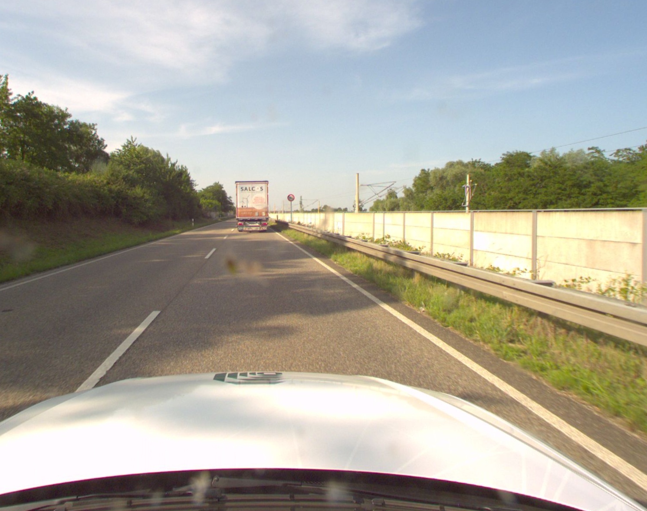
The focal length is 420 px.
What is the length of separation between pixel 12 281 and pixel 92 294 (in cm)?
310

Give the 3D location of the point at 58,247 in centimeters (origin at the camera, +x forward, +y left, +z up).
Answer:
(1685, 1178, 25)

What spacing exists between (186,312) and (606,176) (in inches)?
3134

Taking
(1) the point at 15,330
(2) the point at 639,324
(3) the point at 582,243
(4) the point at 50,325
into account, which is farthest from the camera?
(3) the point at 582,243

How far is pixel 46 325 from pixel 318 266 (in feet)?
26.9

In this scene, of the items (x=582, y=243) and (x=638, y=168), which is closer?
(x=582, y=243)

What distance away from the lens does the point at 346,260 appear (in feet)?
43.7

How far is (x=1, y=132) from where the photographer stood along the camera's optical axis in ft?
113

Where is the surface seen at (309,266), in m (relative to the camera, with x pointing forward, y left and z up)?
(12.57, 0.53, -0.30)

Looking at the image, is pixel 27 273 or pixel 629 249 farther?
pixel 629 249

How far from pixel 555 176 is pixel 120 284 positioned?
75.8 m

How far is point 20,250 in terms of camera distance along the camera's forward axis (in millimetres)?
14451

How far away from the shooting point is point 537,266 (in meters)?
20.0

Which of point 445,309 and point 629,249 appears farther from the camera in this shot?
point 629,249

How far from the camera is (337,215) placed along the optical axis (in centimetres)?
4994

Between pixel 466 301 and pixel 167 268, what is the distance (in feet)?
25.8

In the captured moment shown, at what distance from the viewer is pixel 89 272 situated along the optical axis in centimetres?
1040

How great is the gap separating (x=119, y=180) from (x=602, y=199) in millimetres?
69187

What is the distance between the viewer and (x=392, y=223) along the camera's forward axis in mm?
37532

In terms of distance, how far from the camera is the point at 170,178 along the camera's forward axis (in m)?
50.4

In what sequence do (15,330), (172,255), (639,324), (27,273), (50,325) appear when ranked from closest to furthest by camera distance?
(639,324) → (15,330) → (50,325) → (27,273) → (172,255)

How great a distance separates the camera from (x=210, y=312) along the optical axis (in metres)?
6.58

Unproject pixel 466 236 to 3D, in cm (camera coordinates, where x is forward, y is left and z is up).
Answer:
(2572, -765, 119)
